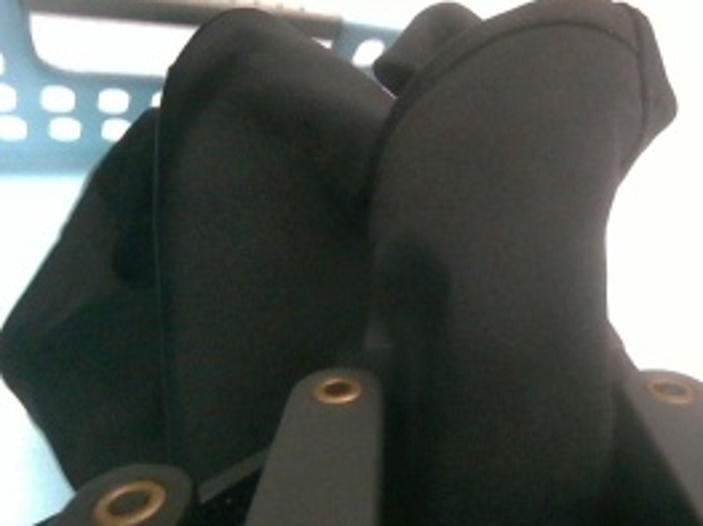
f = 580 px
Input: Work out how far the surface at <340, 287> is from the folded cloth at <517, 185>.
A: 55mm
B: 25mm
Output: A
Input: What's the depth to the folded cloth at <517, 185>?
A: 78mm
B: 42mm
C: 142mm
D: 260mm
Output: A
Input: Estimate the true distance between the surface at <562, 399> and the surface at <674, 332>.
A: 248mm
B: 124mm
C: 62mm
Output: A
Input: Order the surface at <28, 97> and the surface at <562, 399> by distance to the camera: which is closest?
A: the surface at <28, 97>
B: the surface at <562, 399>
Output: B
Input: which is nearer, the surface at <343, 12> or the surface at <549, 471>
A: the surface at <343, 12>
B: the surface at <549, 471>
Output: B
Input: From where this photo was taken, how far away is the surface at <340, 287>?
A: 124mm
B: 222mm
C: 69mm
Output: A
